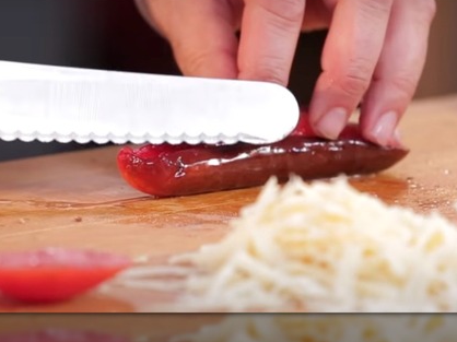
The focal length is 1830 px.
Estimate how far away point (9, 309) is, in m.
0.51
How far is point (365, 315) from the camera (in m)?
0.50
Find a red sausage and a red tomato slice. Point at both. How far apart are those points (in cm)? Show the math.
Red sausage: at (253, 163), depth ~ 62.9 cm
Red tomato slice: at (44, 272), depth ~ 52.3 cm
Offset across the image ~ 7.3 cm
Depth offset = 62.9 - 52.3 = 10.6 cm
Straight-line distance = sqrt(offset across the image**2 + depth offset**2) = sqrt(7.3**2 + 10.6**2) = 12.9 cm
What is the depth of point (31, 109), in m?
0.61
